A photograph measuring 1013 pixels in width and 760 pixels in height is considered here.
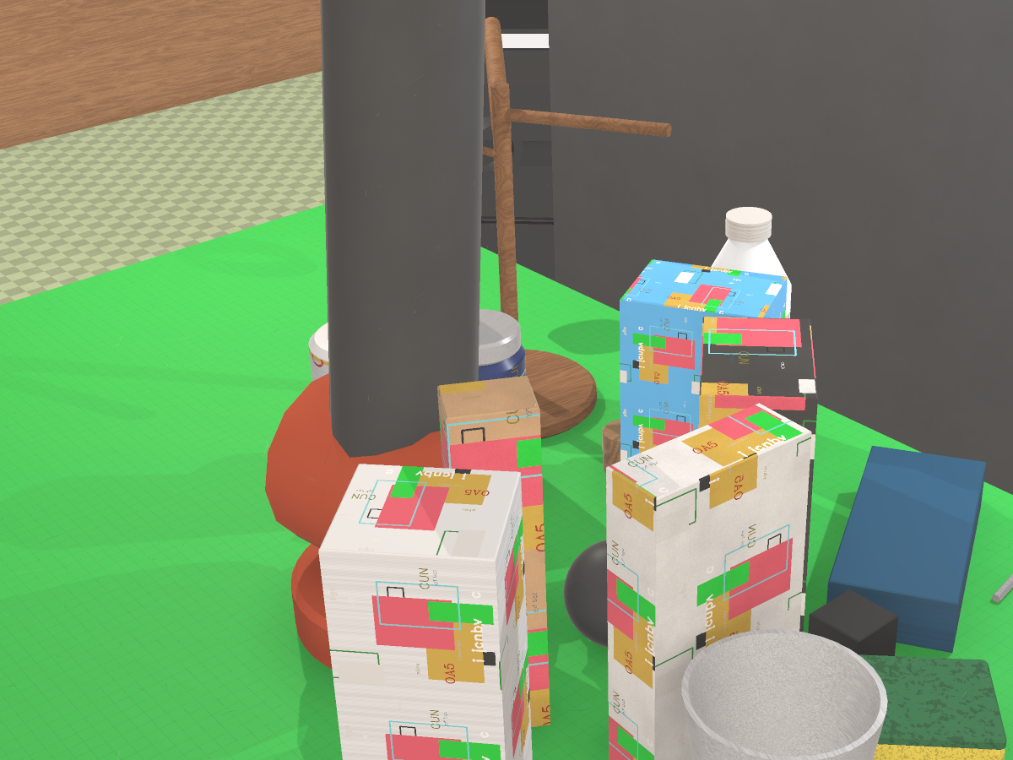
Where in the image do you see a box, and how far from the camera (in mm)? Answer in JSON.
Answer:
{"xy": [698, 563], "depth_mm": 718}

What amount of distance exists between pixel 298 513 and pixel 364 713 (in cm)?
20.3

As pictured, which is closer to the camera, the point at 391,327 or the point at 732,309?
the point at 391,327

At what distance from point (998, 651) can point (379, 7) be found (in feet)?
1.614

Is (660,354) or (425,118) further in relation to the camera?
(660,354)

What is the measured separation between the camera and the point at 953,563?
0.896m

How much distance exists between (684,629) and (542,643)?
107 millimetres

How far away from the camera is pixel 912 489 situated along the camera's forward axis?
3.171 ft

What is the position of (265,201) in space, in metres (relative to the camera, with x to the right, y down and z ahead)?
(-0.556, -0.412, 3.602)

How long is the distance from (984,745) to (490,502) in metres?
0.283

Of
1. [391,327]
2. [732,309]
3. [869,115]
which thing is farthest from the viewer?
[869,115]

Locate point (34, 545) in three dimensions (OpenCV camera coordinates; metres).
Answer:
(-0.306, 0.108, 1.013)

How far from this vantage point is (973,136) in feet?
4.137

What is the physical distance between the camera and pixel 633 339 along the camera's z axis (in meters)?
0.959

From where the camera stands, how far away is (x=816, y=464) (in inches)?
41.87

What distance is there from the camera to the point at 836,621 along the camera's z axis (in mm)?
853

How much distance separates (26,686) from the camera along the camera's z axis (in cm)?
88.6

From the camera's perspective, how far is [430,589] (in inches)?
25.83
